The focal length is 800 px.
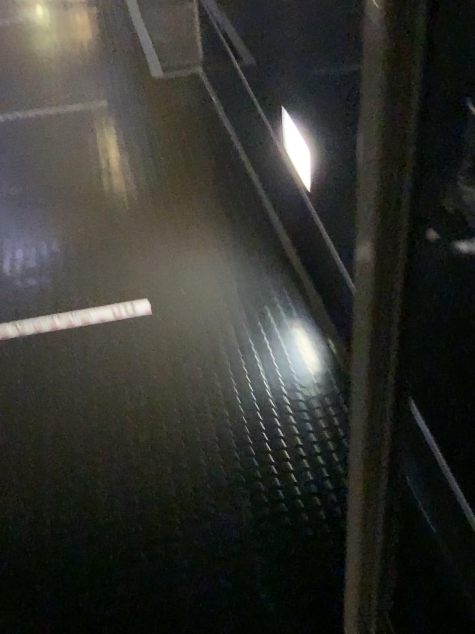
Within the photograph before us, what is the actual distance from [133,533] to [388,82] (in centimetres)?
109

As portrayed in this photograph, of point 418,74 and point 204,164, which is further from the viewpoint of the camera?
point 204,164

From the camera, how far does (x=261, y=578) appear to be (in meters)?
1.39

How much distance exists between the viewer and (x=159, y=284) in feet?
7.29

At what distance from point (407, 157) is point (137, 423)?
1195 mm

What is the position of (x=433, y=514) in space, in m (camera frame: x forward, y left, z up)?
(0.80, -0.20, -0.20)

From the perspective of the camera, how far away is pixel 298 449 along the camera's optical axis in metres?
1.64

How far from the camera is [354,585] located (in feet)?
3.49

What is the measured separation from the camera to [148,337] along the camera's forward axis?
2.02m

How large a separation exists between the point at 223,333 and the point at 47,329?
1.50 ft

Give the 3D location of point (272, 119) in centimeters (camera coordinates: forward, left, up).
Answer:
(235, -10, 57)

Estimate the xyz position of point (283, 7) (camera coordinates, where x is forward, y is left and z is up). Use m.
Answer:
(2.17, -0.12, 0.82)

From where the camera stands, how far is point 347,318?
1.78 metres

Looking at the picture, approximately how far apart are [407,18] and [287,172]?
1.55 metres

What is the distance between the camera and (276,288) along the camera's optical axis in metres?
2.17

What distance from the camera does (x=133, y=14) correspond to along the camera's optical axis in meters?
4.26

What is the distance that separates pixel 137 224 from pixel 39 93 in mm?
1369

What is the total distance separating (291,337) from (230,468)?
47 centimetres

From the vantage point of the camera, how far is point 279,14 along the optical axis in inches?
87.0
